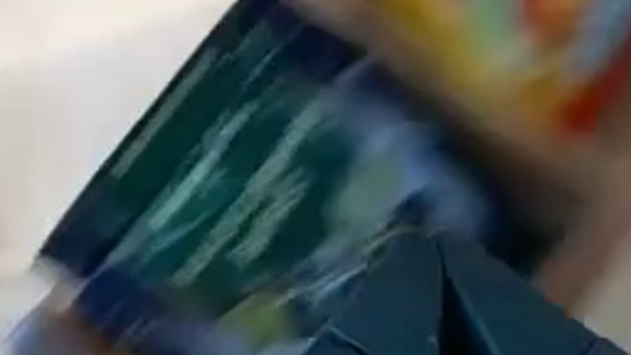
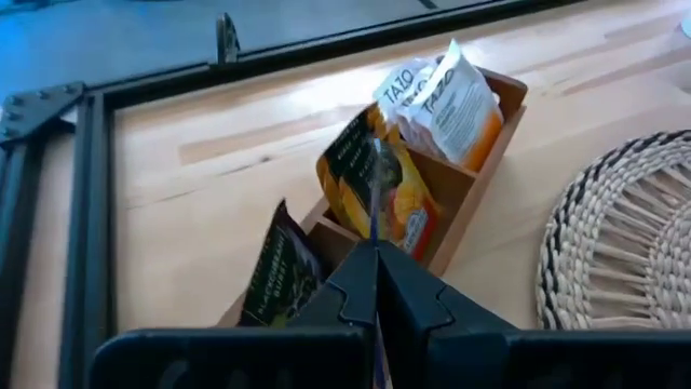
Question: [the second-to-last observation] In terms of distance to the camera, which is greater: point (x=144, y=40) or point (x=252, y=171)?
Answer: point (x=144, y=40)

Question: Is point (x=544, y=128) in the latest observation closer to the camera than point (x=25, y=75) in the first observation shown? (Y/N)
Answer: N

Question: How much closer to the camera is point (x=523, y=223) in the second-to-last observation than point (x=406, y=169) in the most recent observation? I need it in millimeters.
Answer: 63 mm

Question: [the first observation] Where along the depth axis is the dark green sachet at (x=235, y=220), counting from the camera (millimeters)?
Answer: 140 mm

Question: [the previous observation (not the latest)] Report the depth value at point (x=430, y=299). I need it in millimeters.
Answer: 84 mm

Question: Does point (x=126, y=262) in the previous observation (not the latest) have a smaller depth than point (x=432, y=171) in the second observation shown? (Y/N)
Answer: Y

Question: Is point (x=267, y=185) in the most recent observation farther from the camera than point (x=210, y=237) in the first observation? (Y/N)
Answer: Y

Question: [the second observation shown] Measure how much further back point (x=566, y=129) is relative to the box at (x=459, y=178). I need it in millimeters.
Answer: 83 mm

